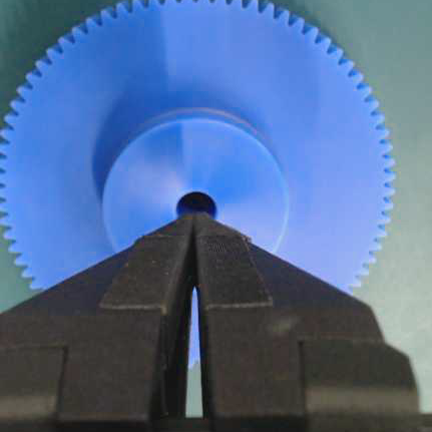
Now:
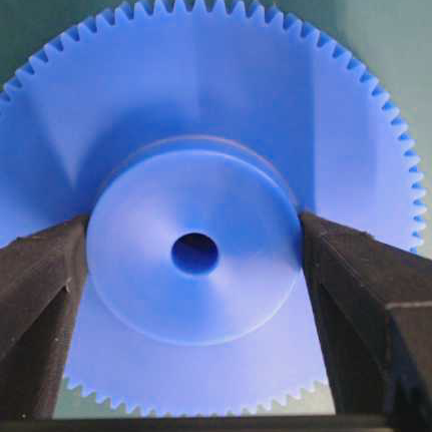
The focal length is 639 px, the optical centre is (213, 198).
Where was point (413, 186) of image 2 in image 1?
[383, 156]
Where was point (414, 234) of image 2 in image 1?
[384, 198]
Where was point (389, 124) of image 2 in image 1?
[358, 102]
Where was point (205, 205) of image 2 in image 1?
[207, 171]
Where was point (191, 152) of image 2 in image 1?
[194, 125]
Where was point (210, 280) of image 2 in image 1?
hidden
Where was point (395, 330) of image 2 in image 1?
on the gripper
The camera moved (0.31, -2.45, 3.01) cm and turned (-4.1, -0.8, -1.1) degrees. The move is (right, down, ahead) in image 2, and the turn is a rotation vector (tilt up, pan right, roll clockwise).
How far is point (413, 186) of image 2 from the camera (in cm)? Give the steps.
In image 1: (383, 156)
Lens distortion: small
With the camera's turn undone = (383, 156) rotated by (4.1, 0.8, 1.1) degrees = (395, 113)
Disparity in y = 113 - 186 = -73 px
Pixels from centre = 113 - 198 = -85 px
Depth = (focal length * move down - pixels from centre * move ahead) / disparity = (639 * (-2.45) - (-85) * 3.01) / (-73) = (-1565.55 - (-255.85)) / (-73) = -1309.7 / (-73) = 17.9 cm
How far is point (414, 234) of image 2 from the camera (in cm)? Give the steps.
In image 1: (384, 198)
Lens distortion: small
With the camera's turn undone = (384, 198) rotated by (4.1, 0.8, 1.1) degrees = (394, 156)
Disparity in y = 156 - 234 = -78 px
Pixels from centre = 156 - 198 = -42 px
Depth = (focal length * move down - pixels from centre * move ahead) / disparity = (639 * (-2.45) - (-42) * 3.01) / (-78) = (-1565.55 - (-126.42)) / (-78) = -1439.13 / (-78) = 18.5 cm
